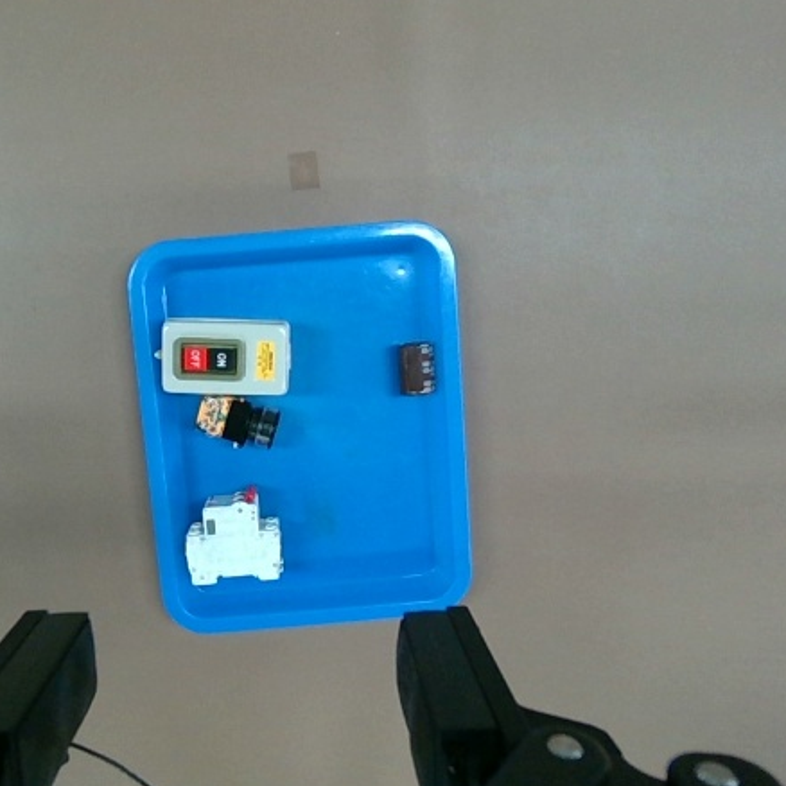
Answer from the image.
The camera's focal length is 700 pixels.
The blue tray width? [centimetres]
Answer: ~26.2 centimeters
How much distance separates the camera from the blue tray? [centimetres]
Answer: ~60.7 centimeters
